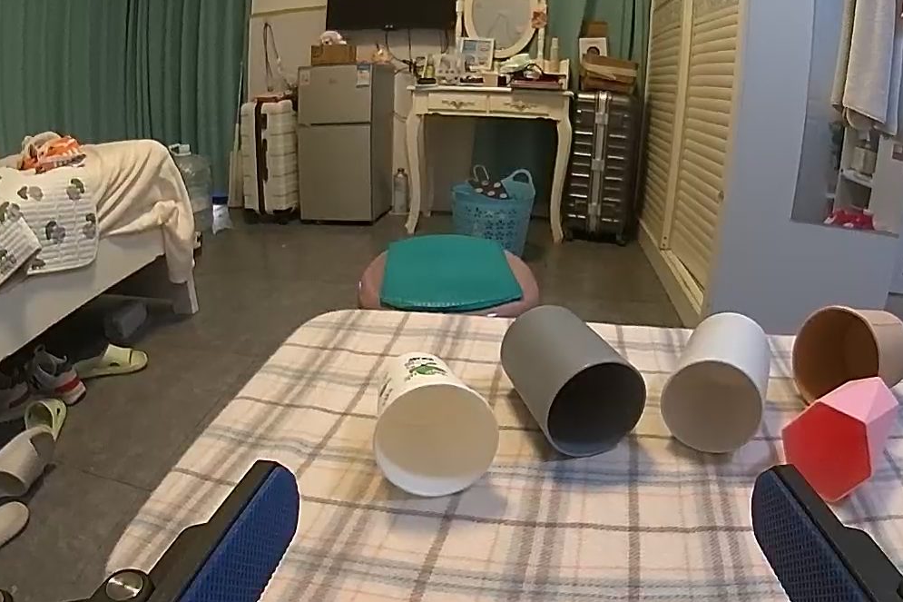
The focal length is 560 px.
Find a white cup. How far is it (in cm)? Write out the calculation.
Position in the image: (433, 424)
Edge pixels: (377, 419), (499, 434)
Apparent size = √((499 − 377)² + (434 − 419)²) = 123 px
Physical size ≈ 7.0 cm
Depth = focal length × physical size / apparent size = 560 × 7.0 / 123 = 31.9 cm
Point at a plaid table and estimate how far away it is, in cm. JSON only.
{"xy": [544, 578], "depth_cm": 26.0}
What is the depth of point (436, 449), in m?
0.310
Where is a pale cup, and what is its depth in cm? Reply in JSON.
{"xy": [717, 383], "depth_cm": 34.4}
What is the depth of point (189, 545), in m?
0.073
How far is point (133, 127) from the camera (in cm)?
291.4
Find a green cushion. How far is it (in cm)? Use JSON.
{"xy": [449, 277], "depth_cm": 77.2}
